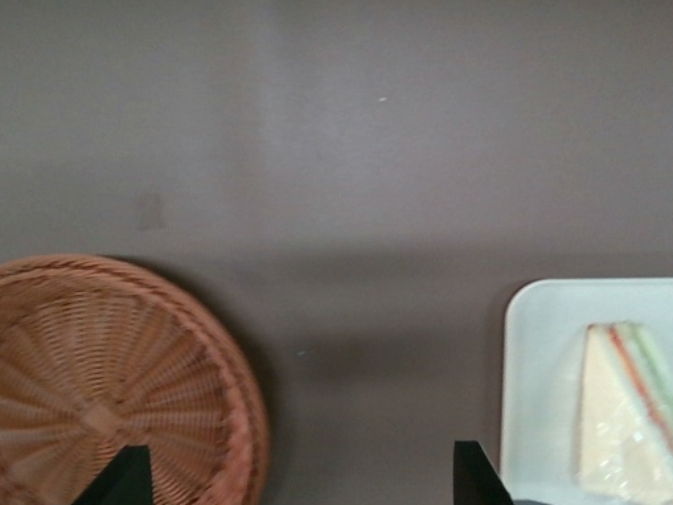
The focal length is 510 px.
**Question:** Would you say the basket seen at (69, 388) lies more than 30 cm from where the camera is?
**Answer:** Yes

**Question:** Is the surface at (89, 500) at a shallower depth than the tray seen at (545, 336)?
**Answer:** Yes

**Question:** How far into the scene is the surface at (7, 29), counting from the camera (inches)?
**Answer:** 16.1 in, roughly.

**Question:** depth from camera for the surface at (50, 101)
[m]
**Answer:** 0.416 m or so.

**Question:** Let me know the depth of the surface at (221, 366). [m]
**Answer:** 0.378 m, roughly.

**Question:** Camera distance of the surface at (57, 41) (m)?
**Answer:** 0.408 m or so.

